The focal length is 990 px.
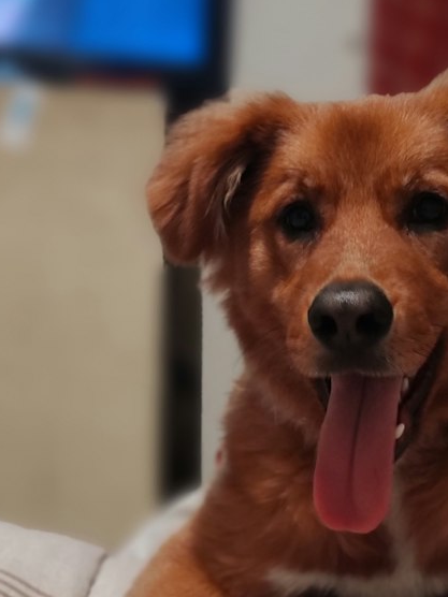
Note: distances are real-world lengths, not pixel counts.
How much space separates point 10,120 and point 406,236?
1478 mm

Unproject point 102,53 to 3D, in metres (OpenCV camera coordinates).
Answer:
(-0.28, -0.58, 2.49)

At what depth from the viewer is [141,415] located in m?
1.82

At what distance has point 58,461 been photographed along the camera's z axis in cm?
181

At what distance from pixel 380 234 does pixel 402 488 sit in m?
0.24

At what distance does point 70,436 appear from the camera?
1871mm

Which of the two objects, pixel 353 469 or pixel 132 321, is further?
pixel 132 321

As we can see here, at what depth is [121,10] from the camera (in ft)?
8.16

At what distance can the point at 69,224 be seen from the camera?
6.70 ft

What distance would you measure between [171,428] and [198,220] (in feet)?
2.14

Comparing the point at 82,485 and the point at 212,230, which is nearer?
the point at 212,230

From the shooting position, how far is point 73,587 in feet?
3.55

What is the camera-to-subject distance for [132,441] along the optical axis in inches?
70.6

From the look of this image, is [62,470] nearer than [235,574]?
No

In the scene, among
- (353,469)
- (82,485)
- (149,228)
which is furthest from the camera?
(82,485)

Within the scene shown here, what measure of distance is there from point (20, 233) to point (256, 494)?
1292 millimetres

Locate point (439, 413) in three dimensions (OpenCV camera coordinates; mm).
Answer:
(206, 110, 928)

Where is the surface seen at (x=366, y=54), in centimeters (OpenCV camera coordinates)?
(34, -57, 236)

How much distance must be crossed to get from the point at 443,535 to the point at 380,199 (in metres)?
0.32

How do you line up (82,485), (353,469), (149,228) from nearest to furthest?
(353,469) → (149,228) → (82,485)

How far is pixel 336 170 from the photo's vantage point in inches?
36.2

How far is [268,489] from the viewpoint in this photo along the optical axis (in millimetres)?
952

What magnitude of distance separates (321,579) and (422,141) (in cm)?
43
